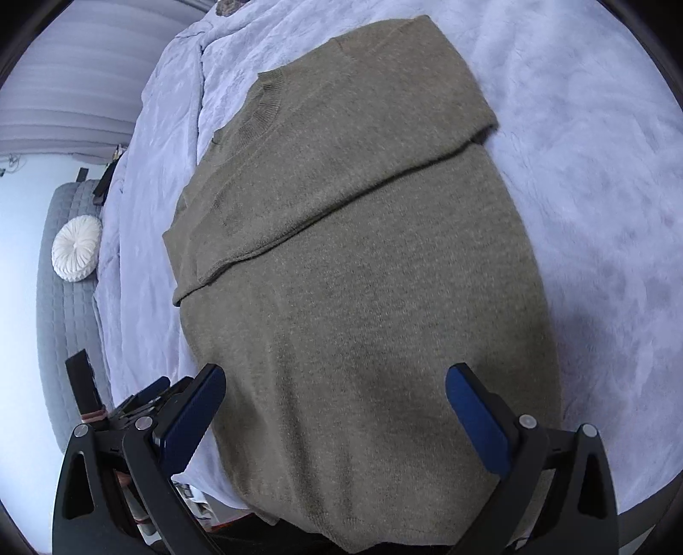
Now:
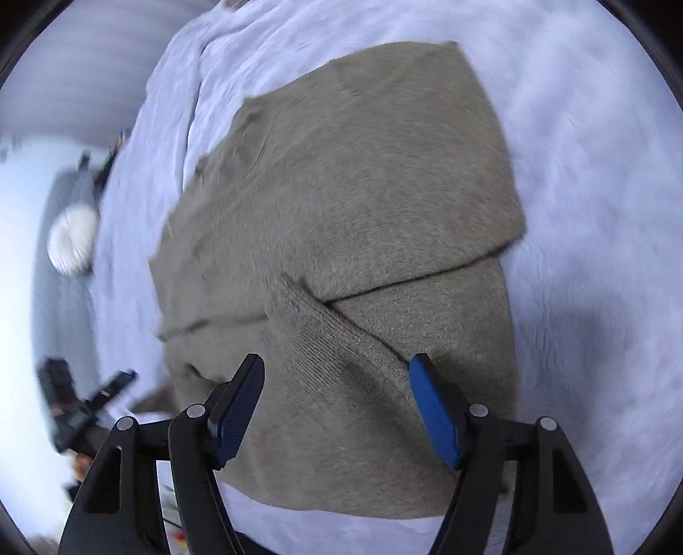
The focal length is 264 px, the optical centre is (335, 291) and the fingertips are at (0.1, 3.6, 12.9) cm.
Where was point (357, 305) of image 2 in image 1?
[375, 197]
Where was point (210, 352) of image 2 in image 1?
[228, 297]
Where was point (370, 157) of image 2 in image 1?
[373, 94]
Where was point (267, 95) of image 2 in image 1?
[280, 69]
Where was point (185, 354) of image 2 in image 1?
[200, 310]
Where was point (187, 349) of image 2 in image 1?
[204, 304]
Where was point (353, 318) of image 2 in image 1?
[374, 206]
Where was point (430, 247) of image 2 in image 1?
[428, 141]
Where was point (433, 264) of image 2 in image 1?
[433, 151]
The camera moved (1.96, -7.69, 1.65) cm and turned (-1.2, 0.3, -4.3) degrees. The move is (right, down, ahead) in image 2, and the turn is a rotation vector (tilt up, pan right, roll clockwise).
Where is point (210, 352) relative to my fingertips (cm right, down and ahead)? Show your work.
In image 1: (228, 297)
Lens distortion: too large to triangulate
Depth ≈ 25.0 cm
Right of the camera ≈ -13.2 cm
Down from the camera ≈ 6.4 cm
Offset = (right, down, depth) − fingertips = (-13.2, 6.4, 25.0) − (0.1, 3.6, 12.9) = (-13.3, 2.8, 12.1) cm
Between the fingers? no
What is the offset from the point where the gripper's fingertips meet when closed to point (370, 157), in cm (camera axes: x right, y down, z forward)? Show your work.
In image 1: (373, 94)
Lens distortion: too large to triangulate
Depth ≈ 15.1 cm
Right of the camera ≈ 2.3 cm
Down from the camera ≈ -8.5 cm
Offset = (right, down, depth) − fingertips = (2.3, -8.5, 15.1) − (0.1, 3.6, 12.9) = (2.2, -12.1, 2.2) cm
Between the fingers? no
